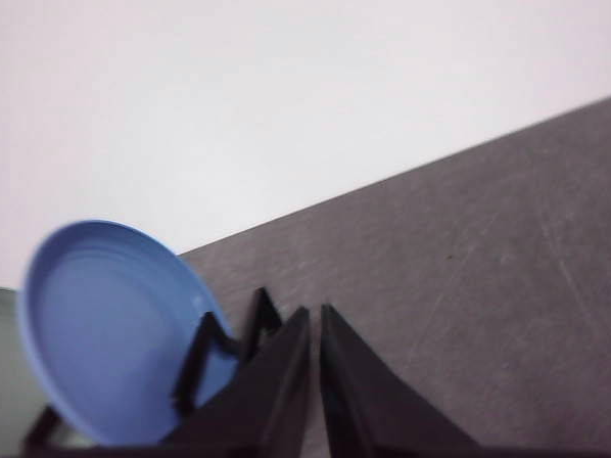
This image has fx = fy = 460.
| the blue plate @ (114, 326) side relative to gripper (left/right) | left |
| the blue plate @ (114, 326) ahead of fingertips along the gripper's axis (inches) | 8 |
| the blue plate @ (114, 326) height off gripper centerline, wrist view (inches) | down: 6 |
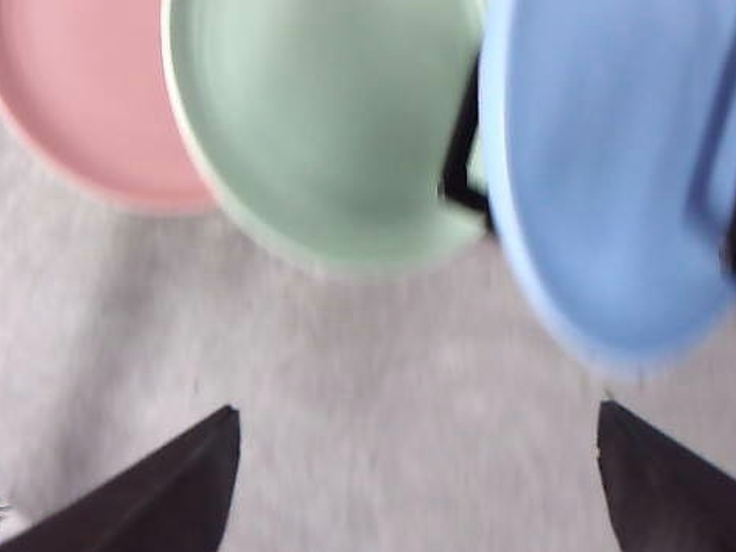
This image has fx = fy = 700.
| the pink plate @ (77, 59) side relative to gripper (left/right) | left |
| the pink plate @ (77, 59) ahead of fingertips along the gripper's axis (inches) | 12 |
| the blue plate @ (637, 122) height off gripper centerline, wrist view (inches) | up: 1 |
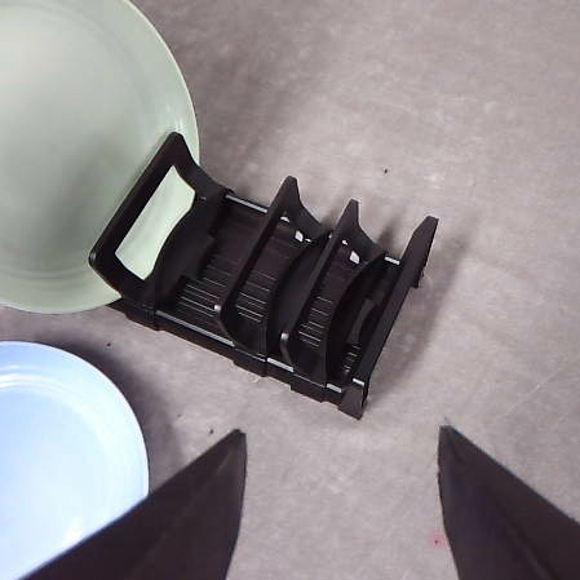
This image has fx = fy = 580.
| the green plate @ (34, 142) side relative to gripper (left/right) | left |
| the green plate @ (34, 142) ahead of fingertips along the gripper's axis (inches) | 10 |
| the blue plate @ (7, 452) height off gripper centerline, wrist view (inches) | down: 6 |
